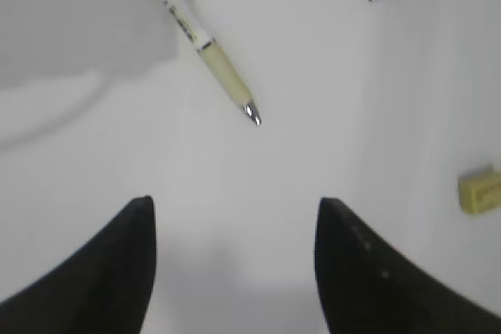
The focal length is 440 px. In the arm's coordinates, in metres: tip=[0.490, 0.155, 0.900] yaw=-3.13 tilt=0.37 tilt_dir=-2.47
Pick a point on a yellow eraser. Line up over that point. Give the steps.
Yellow eraser: pixel (484, 191)
Spot straight below the gripper: (164, 145)
Offset right in the image ≈ 0.213 m
Offset up in the image ≈ -0.040 m
Image right, in the arm's axes = (cos(yaw), sin(yaw)) = (cos(-3.13), sin(-3.13)) = (-1.000, -0.012)
Image up, in the arm's axes = (-sin(yaw), cos(yaw)) = (0.012, -1.000)
Move = offset right × image right + offset up × image up = 0.213 × (-1.000, -0.012) + (-0.040) × (0.012, -1.000) = (-0.213, 0.037) m
Target = tip + move = (0.490, 0.155) + (-0.213, 0.037) = (0.277, 0.192) m
Distance to move = √((-0.213)² + 0.037²) = 0.216 m
Lined up before moving (within 0.02 m)? 0.216 ≥ 0.02, so no
